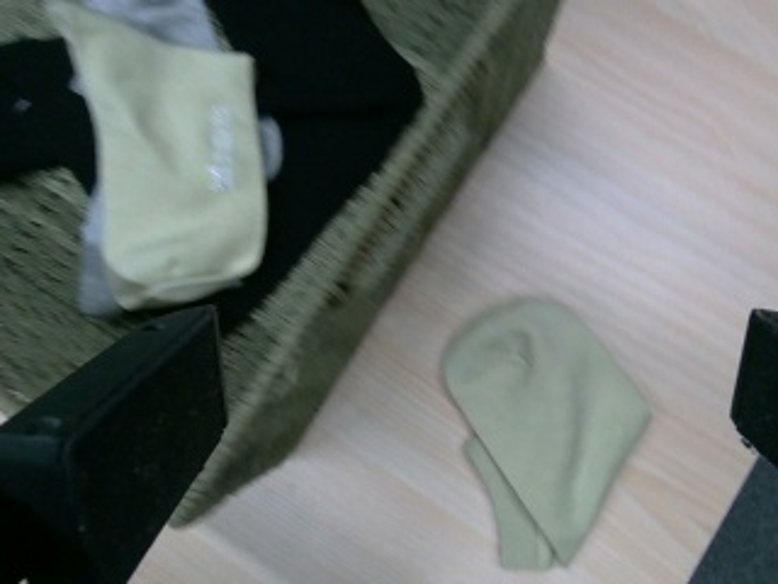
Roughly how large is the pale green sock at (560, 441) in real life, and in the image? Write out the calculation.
Physical span: about 12.1 cm
Edge pixels: (513, 300), (590, 531)
Apparent span = sqrt((590 - 513)^2 + (531 - 300)^2) = 243 px
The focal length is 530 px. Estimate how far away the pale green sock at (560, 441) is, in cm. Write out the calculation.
Depth = focal length * physical span / apparent span = 530 * 12.1 / 243 = 26.4 cm
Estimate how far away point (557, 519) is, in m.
0.26
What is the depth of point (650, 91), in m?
0.28
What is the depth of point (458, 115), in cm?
18.3
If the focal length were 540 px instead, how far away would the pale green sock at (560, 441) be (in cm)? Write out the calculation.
Depth = focal length * physical span / apparent span = 540 * 12.1 / 243 = 26.9 cm
